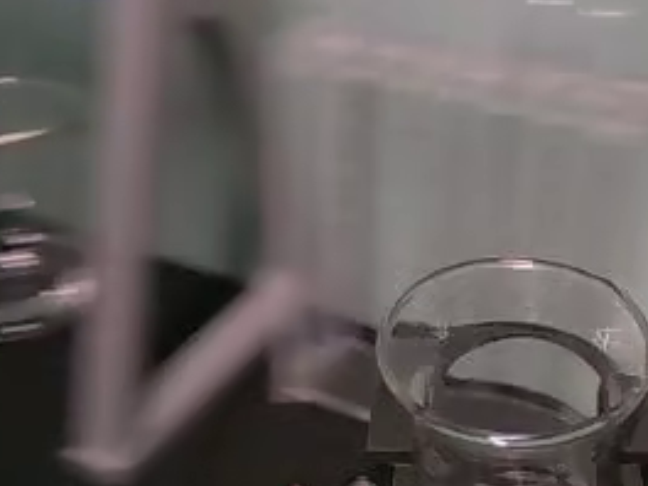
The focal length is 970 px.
Depth-wise, how much farther is the spot at pixel (45, 418) than the spot at pixel (524, 87)? Use cm. Round it.
Answer:
12 cm.
Can you tell how far the spot at pixel (246, 202) is from the camera? Use cm. Round it.
Answer:
57 cm.
Can you tell how far the spot at pixel (258, 425) is from the camera? Use cm. Round it.
Answer:
48 cm.
Estimate the depth separation of the spot at pixel (349, 337) relative to the spot at pixel (595, 136). Use cm. Round it.
Answer:
17 cm.
Estimate the camera's range to the spot at pixel (317, 386). Use cm. Round it.
Answer:
50 cm.
Give an estimate of the distance between the spot at pixel (524, 87) and the spot at pixel (45, 418). Use cm. Round it.
Answer:
28 cm.
